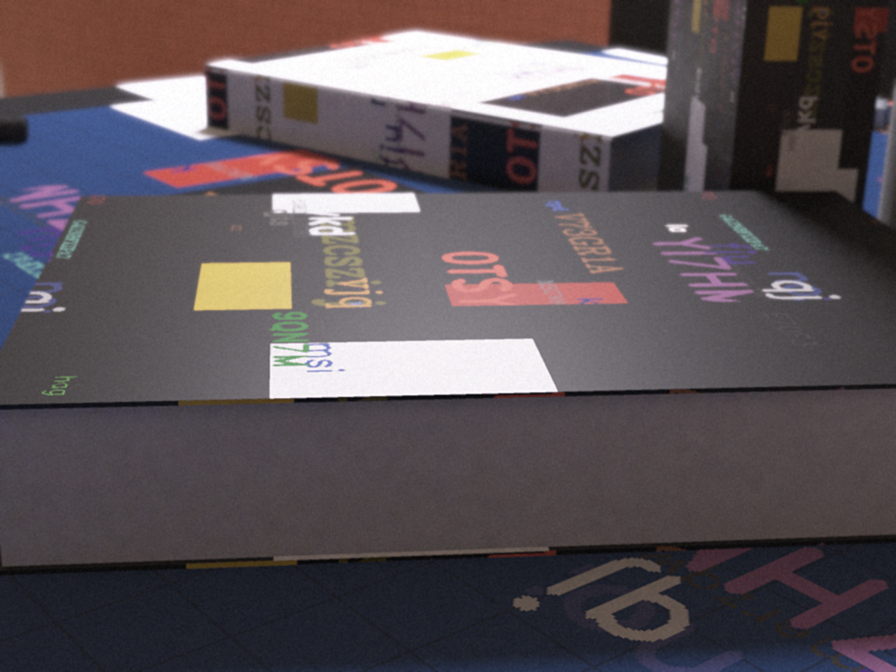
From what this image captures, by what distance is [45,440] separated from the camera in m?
0.24

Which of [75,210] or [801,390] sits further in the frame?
[75,210]

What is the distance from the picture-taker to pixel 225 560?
25.3 centimetres

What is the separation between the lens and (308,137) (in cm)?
57.0

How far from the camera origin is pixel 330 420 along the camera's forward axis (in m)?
0.25

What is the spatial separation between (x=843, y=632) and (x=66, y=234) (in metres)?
0.20

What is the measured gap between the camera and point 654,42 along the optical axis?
0.88 m

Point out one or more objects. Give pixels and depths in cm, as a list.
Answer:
- book [455, 110]: 52.0 cm

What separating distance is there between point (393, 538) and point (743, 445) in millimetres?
66

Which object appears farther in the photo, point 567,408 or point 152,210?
point 152,210

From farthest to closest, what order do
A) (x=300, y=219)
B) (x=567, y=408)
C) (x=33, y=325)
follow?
(x=300, y=219), (x=33, y=325), (x=567, y=408)

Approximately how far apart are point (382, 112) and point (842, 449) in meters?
0.32

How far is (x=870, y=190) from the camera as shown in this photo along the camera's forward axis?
52.6cm

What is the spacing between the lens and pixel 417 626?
23.5 centimetres

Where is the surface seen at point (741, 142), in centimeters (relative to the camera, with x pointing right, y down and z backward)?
(8.4, -5.6, -40.2)

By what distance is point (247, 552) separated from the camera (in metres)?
0.25

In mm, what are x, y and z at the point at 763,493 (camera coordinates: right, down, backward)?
(59, 29, -261)

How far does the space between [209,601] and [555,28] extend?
366.2 cm
